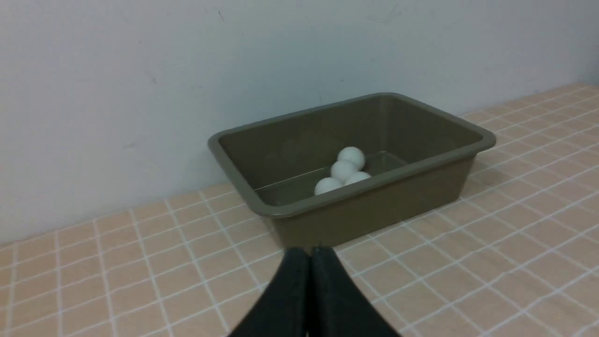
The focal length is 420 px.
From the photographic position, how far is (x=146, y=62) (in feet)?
1.735

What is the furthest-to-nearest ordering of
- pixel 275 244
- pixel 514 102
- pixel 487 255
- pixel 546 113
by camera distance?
pixel 514 102 > pixel 546 113 > pixel 275 244 > pixel 487 255

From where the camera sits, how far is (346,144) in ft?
2.116

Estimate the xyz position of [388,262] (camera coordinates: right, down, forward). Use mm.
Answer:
(93, 94, 450)

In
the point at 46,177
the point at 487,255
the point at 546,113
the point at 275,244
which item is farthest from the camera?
the point at 546,113

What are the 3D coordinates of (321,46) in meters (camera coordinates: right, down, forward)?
(0.029, -0.187, 0.617)

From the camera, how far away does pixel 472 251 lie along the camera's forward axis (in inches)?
17.90

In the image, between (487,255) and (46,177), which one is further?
(46,177)

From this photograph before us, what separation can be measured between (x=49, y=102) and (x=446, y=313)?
0.493 metres

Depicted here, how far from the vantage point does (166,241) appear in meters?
0.522

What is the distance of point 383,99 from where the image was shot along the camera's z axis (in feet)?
2.121

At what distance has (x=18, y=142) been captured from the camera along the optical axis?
1.670 ft

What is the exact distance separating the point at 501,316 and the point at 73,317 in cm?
40.9

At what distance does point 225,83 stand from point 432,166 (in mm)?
301

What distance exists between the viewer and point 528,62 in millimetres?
809

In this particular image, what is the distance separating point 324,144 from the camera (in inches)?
24.76

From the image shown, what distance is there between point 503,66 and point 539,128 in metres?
0.147

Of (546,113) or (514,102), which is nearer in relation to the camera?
(546,113)

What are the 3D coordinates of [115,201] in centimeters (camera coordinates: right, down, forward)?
(-25.9, 3.8, 59.1)

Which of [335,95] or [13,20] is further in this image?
[335,95]

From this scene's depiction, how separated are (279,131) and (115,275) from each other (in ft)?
0.899

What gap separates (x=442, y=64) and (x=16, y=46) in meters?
0.615

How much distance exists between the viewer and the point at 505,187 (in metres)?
0.558
